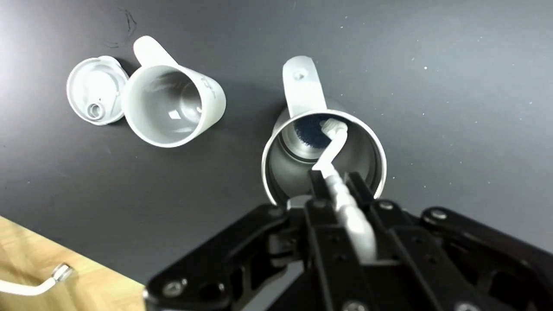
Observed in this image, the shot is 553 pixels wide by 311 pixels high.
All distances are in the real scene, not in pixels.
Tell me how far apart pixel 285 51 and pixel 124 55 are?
223mm

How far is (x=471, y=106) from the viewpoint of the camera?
0.422 m

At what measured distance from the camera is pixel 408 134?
435 millimetres

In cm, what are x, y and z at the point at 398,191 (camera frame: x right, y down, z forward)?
(17.2, 4.9, 45.4)

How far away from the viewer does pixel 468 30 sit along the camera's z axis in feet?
1.319

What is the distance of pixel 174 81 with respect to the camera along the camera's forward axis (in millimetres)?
401

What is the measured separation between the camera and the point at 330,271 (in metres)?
0.083

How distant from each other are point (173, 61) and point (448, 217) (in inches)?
14.13

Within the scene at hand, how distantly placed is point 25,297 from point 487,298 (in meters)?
1.898

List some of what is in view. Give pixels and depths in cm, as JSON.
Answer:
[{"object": "lid", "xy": [97, 86], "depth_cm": 43.5}, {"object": "white brush", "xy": [344, 201], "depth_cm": 13.9}]

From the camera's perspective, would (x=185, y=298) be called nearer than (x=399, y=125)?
Yes

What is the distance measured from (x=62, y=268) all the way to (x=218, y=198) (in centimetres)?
126.5

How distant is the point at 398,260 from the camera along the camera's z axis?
97 millimetres

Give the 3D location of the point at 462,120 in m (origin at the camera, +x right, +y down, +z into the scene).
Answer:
(0.249, -0.049, 0.427)

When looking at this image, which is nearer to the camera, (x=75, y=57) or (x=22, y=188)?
(x=75, y=57)

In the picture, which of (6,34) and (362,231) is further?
(6,34)

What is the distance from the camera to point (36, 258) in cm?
138.3

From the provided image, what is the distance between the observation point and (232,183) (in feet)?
1.532
